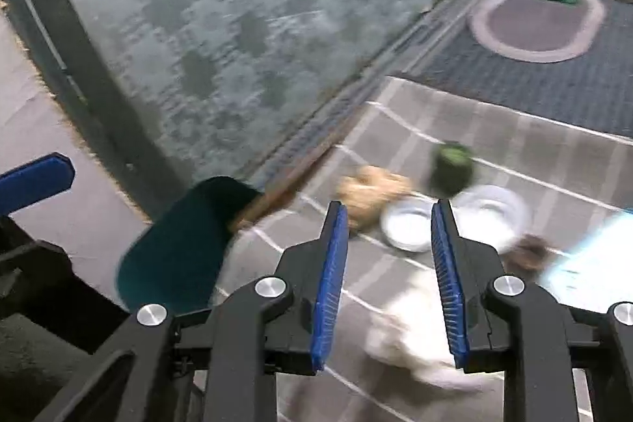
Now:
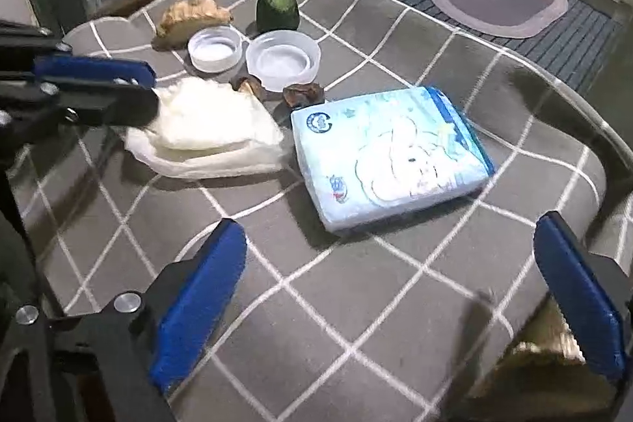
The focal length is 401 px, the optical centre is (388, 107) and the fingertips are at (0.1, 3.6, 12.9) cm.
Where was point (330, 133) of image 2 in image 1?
[582, 286]
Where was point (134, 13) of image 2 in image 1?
[294, 200]
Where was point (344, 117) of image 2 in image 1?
[591, 268]
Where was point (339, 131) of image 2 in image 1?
[589, 282]
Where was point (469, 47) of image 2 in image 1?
out of view
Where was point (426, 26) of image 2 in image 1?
[591, 143]
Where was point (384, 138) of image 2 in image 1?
[628, 275]
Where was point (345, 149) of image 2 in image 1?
[604, 297]
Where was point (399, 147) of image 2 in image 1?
out of view
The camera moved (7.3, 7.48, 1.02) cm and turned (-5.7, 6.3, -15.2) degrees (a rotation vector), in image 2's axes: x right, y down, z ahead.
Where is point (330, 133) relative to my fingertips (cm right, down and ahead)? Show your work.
Same point in image 1: (582, 286)
Lens distortion: too large to triangulate
Estimated depth ≈ 15.8 cm
Right of the camera = (x - centre x) * depth / focal length = (330 - 388) * 15.8 / 401 = -2.3 cm
Down from the camera = (y - centre y) * depth / focal length = (133 - 107) * 15.8 / 401 = 1.0 cm
From the fingertips = (right, down, depth) - fingertips = (-2.3, 1.0, 15.8) - (0.1, 3.6, 12.9) = (-2.4, -2.6, 2.9) cm
Between the fingers? no
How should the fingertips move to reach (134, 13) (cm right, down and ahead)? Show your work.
Same point in image 1: (294, 200)
Lens distortion: too large to triangulate
Estimated depth ≈ 21.9 cm
Right of the camera ≈ -16.7 cm
Down from the camera ≈ -6.2 cm
From the fingertips = (right, down, depth) - fingertips = (-16.7, -6.2, 21.9) - (0.1, 3.6, 12.9) = (-16.8, -9.8, 9.0) cm
Between the fingers? no
